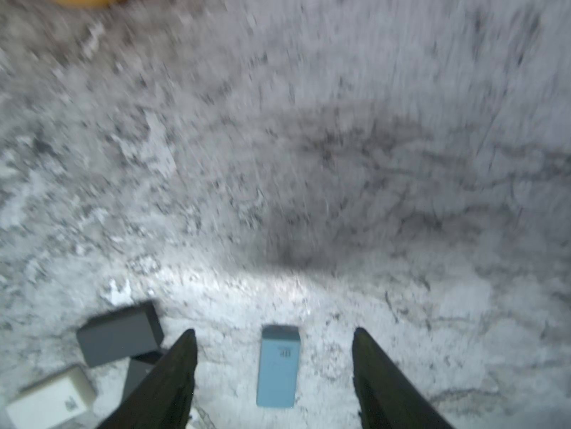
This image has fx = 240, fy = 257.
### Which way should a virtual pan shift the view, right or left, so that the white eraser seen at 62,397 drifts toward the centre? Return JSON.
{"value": "left"}

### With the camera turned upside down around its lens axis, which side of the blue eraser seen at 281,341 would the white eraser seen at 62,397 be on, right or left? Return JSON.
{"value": "right"}

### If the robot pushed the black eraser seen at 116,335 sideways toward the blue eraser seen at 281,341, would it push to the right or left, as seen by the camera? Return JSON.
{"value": "right"}

